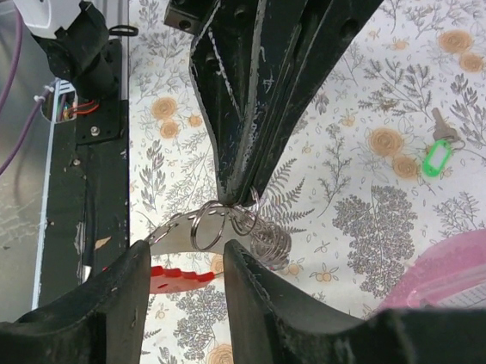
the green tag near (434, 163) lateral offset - 288 mm to the right
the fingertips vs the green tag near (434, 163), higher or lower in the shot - lower
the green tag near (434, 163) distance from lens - 430 mm
